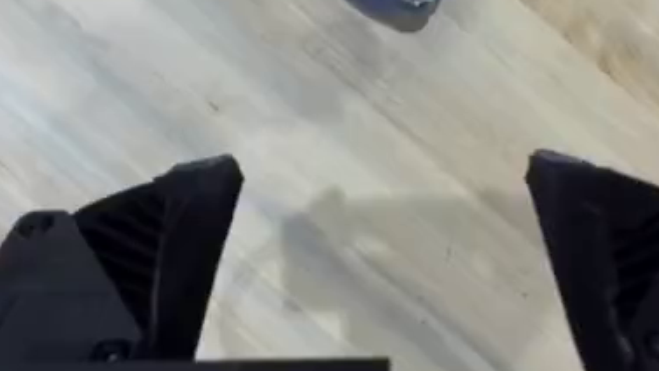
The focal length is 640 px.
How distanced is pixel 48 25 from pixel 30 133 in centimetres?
8.0

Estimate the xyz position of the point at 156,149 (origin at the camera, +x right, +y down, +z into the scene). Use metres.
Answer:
(-0.125, -0.027, 0.474)

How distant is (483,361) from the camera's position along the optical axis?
1.555 ft

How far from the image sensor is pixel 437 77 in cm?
46.9

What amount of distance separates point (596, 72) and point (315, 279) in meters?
0.262

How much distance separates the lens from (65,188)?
0.476 meters

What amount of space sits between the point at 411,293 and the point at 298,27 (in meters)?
0.213

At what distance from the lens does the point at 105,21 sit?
47.2 centimetres

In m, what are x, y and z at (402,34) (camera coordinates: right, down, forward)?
(0.055, -0.113, 0.468)

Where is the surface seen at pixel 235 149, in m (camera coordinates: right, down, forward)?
(-0.068, -0.027, 0.473)

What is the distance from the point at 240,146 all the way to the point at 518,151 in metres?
0.206

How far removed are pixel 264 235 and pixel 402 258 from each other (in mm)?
102

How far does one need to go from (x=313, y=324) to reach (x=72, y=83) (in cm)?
24.7

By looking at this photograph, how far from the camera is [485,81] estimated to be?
468 millimetres

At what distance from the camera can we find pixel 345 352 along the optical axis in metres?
0.475

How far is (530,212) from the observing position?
0.470 metres

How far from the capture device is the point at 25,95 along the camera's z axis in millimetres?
474

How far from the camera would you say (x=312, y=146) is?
472 mm
